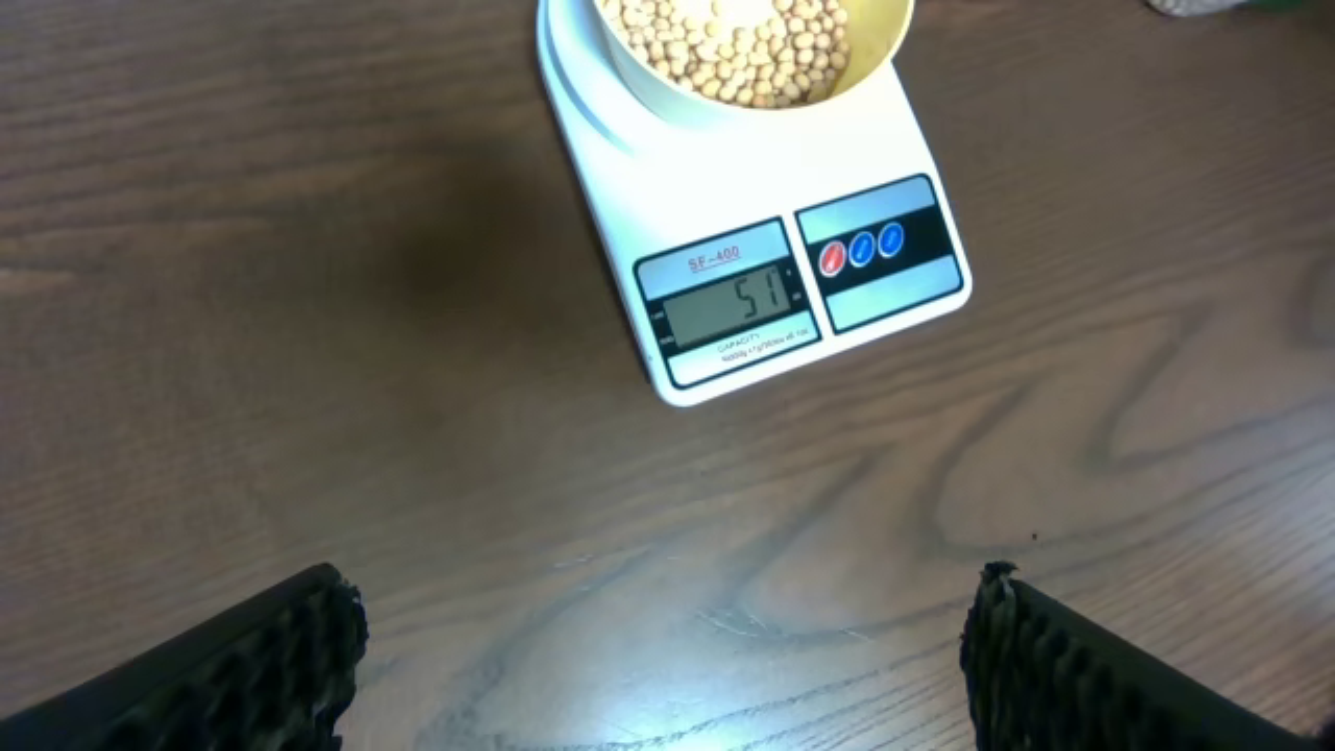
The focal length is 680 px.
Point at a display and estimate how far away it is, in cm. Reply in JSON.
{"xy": [743, 301], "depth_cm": 27.9}
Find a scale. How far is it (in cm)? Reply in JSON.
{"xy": [777, 226], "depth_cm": 28.3}
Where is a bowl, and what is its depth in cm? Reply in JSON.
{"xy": [660, 86], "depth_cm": 22.5}
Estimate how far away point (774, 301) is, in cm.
28.2
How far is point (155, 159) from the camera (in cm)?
26.9
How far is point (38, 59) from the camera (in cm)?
26.8
